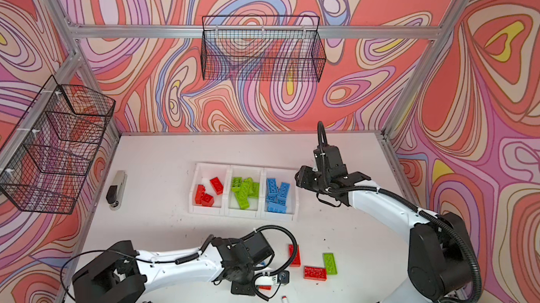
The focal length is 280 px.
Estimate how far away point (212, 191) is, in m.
1.035
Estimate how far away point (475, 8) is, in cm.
82.4
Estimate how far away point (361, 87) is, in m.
1.119
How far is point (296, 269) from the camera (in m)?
0.862
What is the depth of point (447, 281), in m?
0.458
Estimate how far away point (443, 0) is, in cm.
87.1
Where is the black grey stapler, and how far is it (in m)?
(114, 195), 0.982 m
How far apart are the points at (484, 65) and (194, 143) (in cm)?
100.0
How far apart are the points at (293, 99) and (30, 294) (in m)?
1.068
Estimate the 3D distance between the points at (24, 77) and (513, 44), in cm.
123.9
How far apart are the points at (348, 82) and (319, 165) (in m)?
0.522
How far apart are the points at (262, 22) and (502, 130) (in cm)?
74.0
